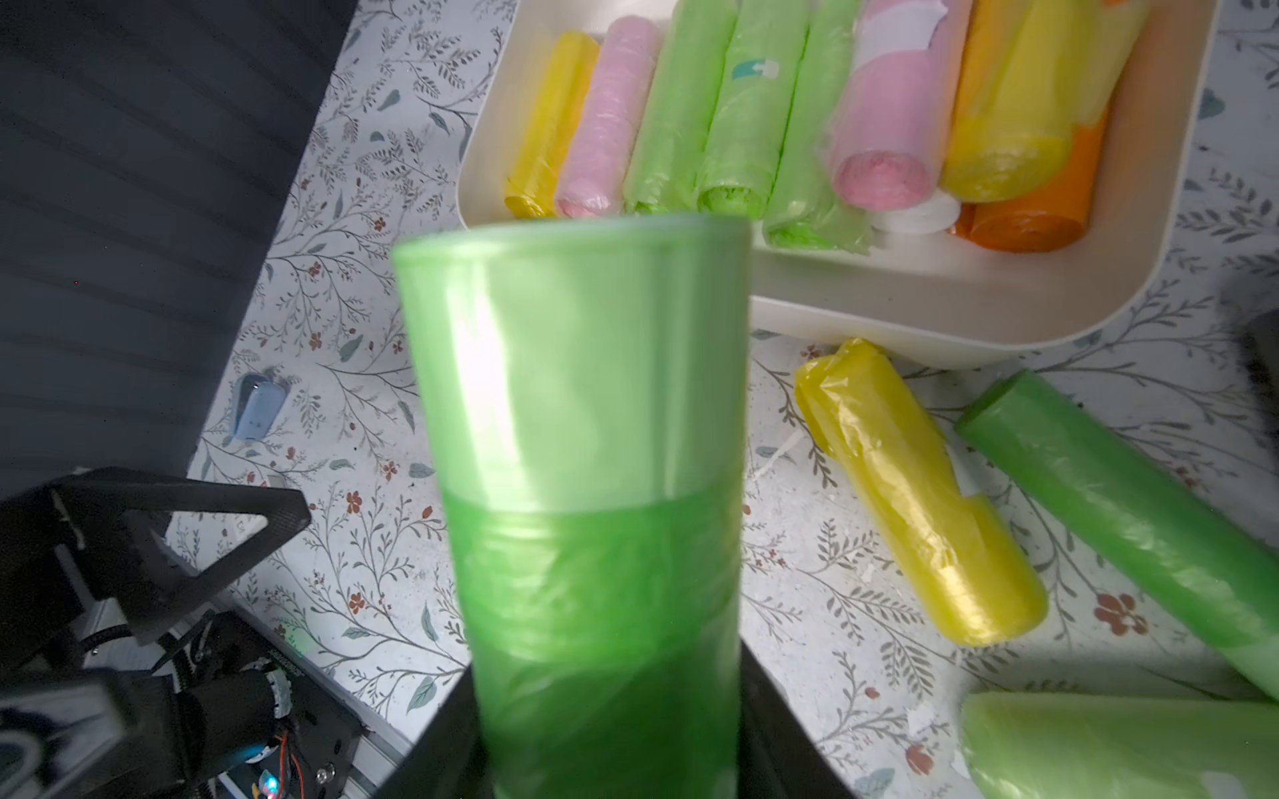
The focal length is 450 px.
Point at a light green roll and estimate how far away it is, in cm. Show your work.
Position in the image: (766, 48)
Edges: (718, 98), (788, 113)
Size in the image = √((788 - 718)² + (113 - 98)²) = 72 px
Actual size ≈ 4.5 cm
Depth = focal length · actual size / size in the image = 450 · 4.5 / 72 = 28.1 cm
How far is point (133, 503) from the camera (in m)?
0.16
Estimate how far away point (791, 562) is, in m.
0.27
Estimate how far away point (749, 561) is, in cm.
27.6
